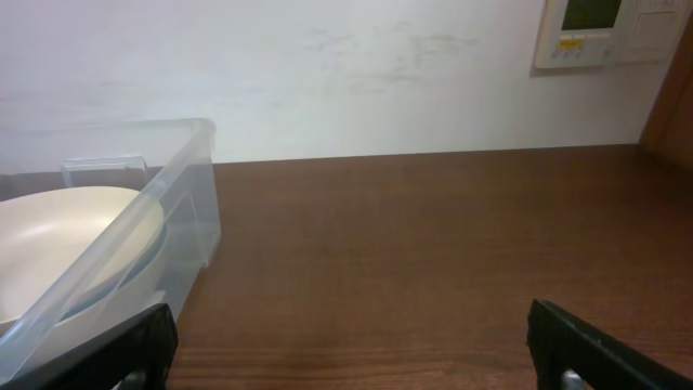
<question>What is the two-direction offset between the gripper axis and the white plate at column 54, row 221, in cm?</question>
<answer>The gripper should go 30.5 centimeters to the left and 10.7 centimeters down.</answer>
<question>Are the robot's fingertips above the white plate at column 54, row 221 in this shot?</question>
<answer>No.</answer>
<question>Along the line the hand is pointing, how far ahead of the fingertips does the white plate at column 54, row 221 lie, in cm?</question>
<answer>I'd say 24.6 centimeters.</answer>
